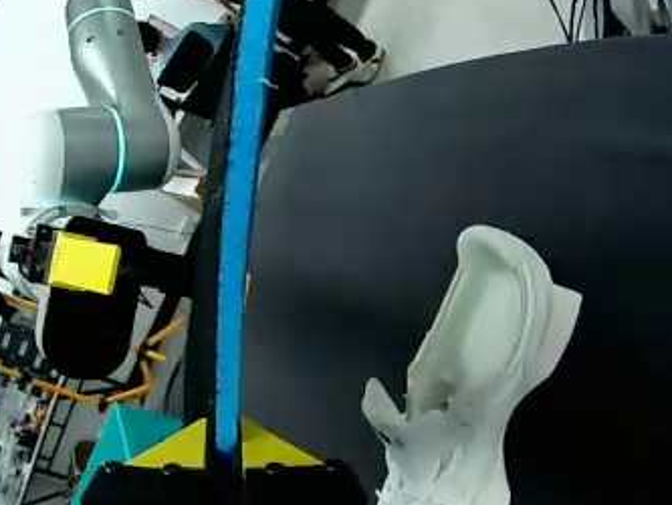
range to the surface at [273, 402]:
0.56 m
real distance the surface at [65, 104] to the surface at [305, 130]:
2.52 m
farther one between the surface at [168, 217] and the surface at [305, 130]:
the surface at [168, 217]
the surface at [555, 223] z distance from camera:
0.36 m
